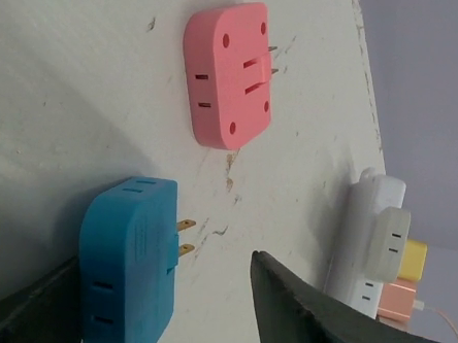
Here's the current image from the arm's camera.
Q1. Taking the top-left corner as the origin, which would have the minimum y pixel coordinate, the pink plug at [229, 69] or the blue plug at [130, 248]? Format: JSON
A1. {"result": "the pink plug"}

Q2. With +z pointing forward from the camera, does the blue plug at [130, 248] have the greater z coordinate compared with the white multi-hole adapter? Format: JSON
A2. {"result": "no"}

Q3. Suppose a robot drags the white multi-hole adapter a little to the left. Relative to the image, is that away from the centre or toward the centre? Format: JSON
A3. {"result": "toward the centre"}

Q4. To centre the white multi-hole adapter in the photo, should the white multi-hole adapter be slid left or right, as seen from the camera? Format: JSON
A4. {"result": "left"}

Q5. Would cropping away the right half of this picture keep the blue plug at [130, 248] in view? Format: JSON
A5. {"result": "yes"}

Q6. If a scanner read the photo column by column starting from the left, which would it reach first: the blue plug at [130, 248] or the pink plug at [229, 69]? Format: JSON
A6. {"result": "the blue plug"}

